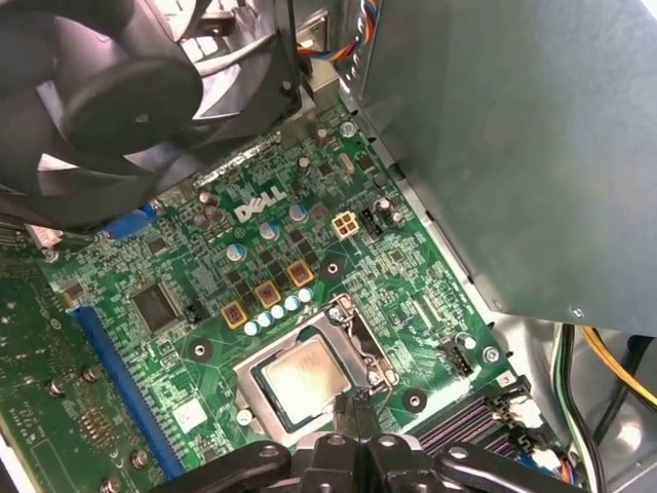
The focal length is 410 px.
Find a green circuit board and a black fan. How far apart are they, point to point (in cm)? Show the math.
Green circuit board: pixel (409, 298), depth ≈ 20.2 cm
Black fan: pixel (106, 122), depth ≈ 10.1 cm
Offset in the image plane ≈ 11.0 cm
Depth offset = 20.2 - 10.1 = 10.1 cm
Straight-line distance = √(offset in the image plane² + depth offset²) = √(11.0² + 10.1²) = 14.9 cm
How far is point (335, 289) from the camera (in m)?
0.201
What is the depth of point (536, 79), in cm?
9.5
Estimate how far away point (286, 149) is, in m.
0.206
